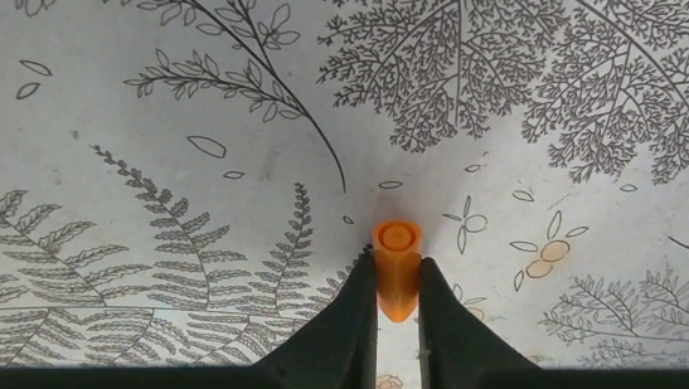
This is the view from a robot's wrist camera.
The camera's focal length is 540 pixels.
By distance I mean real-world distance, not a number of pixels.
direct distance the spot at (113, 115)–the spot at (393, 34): 2.3 inches
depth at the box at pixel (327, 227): box not found
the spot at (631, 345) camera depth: 7.9 inches
